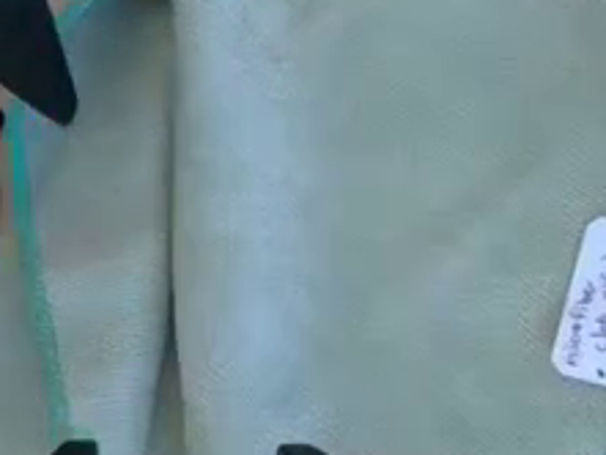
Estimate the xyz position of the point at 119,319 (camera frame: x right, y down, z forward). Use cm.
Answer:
(-6.6, 3.3, 31.4)

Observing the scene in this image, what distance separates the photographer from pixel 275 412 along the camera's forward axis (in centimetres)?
29.4

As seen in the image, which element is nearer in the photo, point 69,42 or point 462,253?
point 462,253

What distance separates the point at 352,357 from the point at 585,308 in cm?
7.0

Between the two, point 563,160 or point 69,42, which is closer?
point 563,160

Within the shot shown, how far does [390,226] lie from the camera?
30.7cm

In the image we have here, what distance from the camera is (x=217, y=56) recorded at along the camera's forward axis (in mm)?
335

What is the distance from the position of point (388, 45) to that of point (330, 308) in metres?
0.094

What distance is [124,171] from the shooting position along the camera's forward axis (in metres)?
0.331

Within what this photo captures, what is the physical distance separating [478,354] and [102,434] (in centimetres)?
12.7

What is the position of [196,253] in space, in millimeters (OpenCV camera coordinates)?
(-38, 9, 313)

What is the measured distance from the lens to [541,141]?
30.6cm

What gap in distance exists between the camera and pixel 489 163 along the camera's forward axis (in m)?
0.307

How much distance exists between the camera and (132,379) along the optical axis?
1.004ft

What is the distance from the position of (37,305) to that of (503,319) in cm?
16.2

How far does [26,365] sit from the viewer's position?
0.316m

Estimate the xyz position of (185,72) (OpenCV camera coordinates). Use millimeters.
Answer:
(-44, -56, 332)

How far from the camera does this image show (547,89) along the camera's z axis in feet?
1.021

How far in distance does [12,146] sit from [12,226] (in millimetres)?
32

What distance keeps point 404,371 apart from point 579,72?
0.360ft
